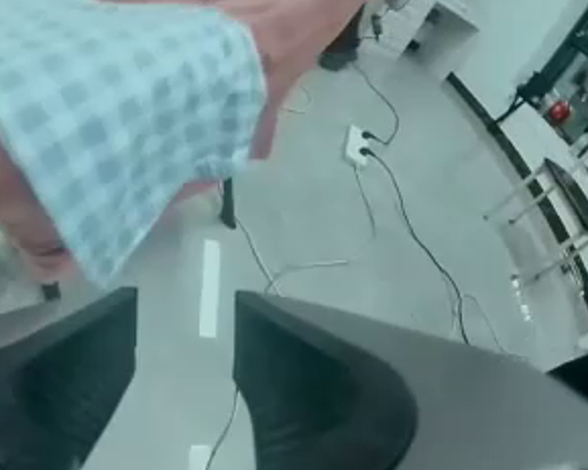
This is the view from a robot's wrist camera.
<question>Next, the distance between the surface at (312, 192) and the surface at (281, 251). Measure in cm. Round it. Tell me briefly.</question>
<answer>approx 27 cm</answer>
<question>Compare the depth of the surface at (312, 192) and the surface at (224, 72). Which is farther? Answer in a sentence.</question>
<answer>The farther one is the surface at (312, 192).</answer>
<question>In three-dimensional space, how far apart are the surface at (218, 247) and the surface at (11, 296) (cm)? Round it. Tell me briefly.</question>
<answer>Best guess: 51 cm.</answer>
